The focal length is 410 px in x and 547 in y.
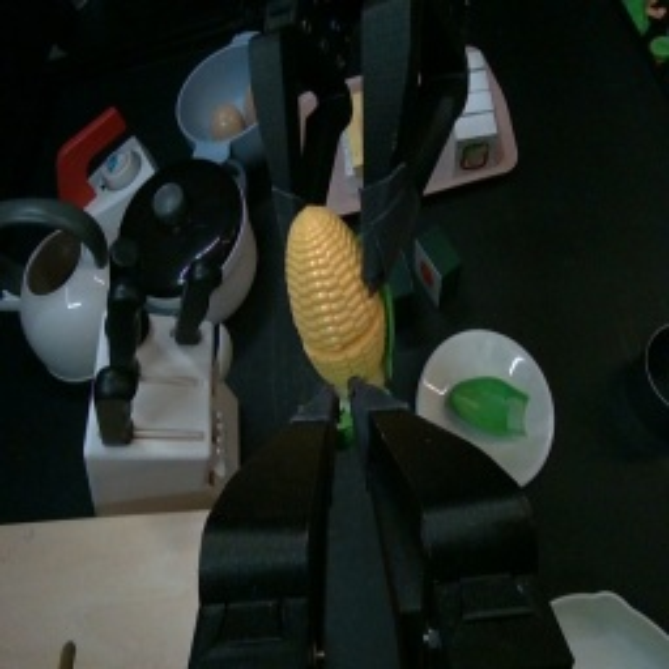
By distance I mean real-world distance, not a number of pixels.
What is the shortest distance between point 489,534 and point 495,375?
0.269 metres

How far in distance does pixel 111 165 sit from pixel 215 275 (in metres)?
0.311

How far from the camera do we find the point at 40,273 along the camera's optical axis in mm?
366

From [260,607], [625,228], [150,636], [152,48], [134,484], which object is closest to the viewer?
[260,607]

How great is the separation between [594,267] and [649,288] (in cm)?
4.1

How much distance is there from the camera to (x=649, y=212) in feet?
1.162

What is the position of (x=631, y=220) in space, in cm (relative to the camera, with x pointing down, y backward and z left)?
(-7.7, -35.4, -25.8)

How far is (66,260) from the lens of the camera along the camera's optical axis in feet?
1.258

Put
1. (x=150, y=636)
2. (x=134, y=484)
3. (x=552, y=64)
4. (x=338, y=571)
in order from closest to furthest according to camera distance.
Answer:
(x=150, y=636) < (x=134, y=484) < (x=338, y=571) < (x=552, y=64)

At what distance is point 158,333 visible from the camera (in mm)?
244

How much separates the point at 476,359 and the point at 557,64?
0.283 metres

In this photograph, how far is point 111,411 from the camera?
18.1 cm

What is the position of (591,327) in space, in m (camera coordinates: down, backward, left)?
(-0.006, -0.327, -0.206)

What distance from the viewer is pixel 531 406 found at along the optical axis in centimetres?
30.6

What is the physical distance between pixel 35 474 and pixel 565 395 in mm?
452

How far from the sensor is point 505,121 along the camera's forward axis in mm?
406

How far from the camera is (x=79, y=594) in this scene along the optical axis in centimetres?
20.7

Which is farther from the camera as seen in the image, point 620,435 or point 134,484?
point 620,435

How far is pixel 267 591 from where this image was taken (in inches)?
2.73

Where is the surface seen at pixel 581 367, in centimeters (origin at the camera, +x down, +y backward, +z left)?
(1.7, -31.7, -19.2)

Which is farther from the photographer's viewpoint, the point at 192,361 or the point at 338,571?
the point at 338,571

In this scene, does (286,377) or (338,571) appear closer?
(338,571)

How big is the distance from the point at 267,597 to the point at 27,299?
0.387 meters
